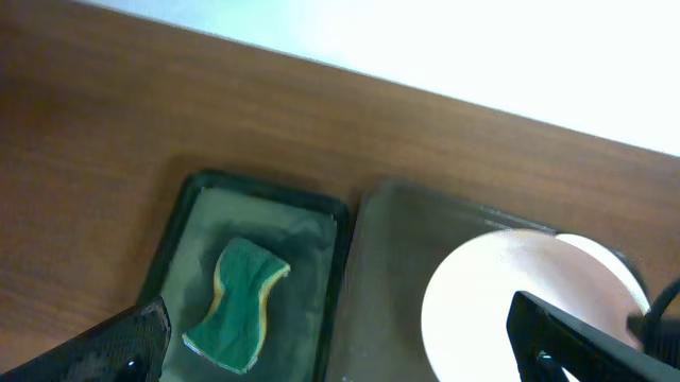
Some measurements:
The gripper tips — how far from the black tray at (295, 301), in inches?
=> Close to 11.8in.
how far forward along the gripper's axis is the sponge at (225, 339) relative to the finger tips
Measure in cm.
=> Estimated 16.1cm.
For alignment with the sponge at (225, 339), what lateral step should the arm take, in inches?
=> About 4.3in left, I think.
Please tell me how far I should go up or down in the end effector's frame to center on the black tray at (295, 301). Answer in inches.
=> Move the gripper 8.0in down.
